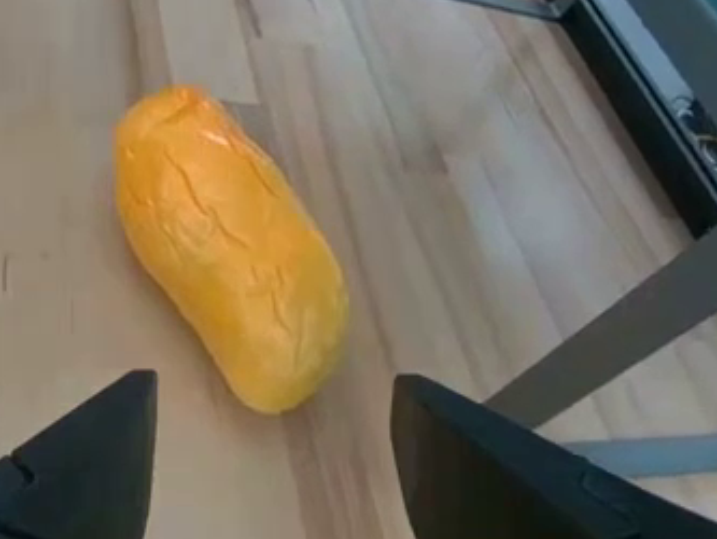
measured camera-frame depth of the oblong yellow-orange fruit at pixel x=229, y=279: 21.1 centimeters
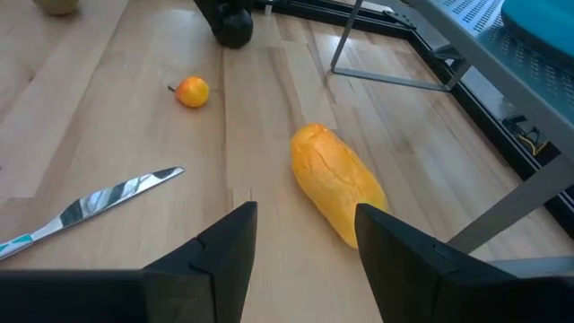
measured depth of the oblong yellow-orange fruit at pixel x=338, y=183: 23.3 centimeters
